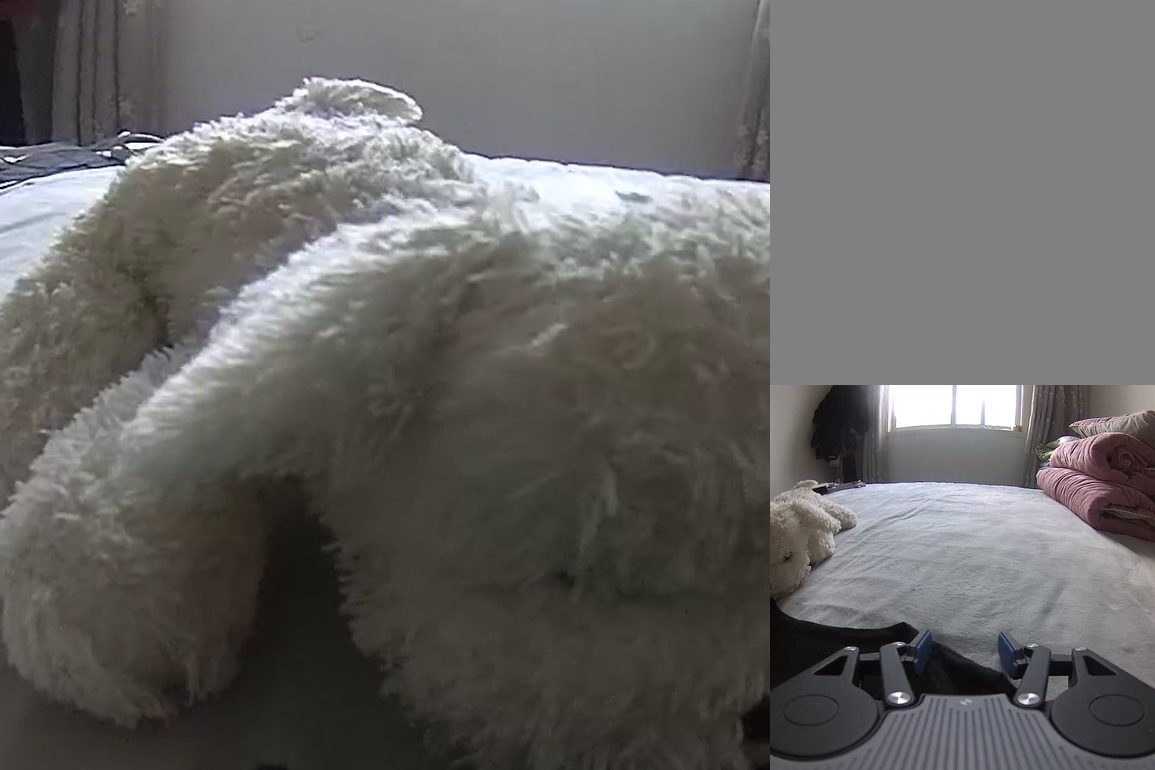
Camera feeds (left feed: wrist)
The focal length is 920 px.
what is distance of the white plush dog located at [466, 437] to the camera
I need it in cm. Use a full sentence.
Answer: The white plush dog located at [466, 437] is at a depth of 13.9 cm.
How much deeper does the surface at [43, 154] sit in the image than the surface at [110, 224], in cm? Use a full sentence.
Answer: Behind the surface at [110, 224], at a greater camera distance, sits the surface at [43, 154], by 87.2 cm.
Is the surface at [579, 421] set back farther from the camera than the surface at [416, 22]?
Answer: no
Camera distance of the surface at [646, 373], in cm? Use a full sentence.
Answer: The depth of the surface at [646, 373] is 13.4 cm.
